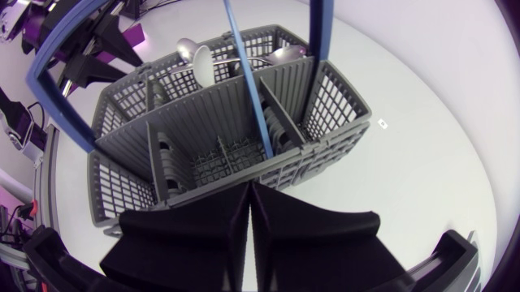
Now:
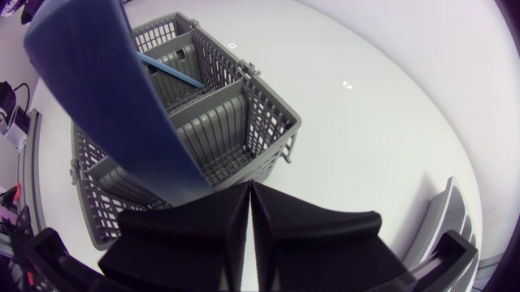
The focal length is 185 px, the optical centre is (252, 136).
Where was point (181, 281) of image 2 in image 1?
on the gripper
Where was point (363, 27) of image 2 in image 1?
[400, 47]
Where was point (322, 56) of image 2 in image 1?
[358, 86]
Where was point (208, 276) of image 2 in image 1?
on the gripper
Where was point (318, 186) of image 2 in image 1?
hidden
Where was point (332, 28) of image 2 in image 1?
[368, 48]
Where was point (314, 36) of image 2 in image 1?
[348, 60]
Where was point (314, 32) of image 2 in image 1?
[348, 55]
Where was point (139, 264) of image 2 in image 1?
on the gripper
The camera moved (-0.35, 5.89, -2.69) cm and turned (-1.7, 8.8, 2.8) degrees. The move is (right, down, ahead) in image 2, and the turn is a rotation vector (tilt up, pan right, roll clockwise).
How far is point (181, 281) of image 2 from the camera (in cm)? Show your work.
In image 1: it moves with the camera, so can't triangulate
Depth ≈ 2.9 cm
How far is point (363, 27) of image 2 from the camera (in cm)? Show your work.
In image 1: (400, 47)
Lens distortion: too large to triangulate
Depth ≈ 40.8 cm
